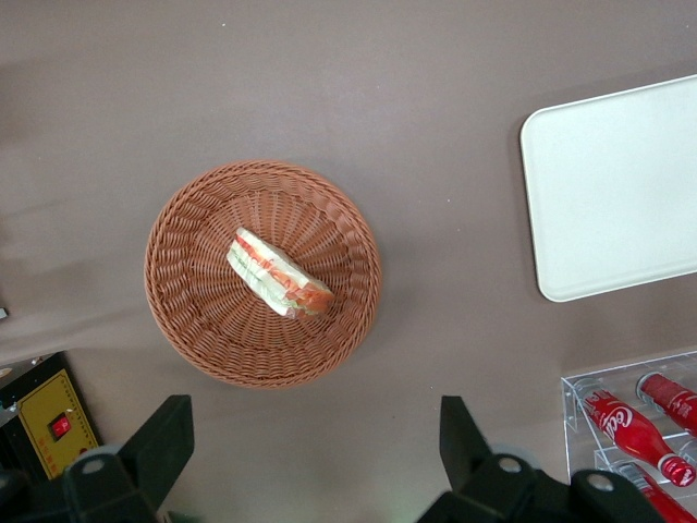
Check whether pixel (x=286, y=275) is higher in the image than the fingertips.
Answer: Yes.
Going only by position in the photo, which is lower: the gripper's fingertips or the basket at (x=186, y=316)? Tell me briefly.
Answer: The gripper's fingertips are lower in the photo.
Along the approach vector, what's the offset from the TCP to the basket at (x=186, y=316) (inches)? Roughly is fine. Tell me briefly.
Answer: About 15 in, forward only.
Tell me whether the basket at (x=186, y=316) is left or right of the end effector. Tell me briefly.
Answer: Left, I think.
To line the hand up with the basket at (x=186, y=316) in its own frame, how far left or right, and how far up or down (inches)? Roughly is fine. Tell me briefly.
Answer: Shift 8 in left and 3 in down.
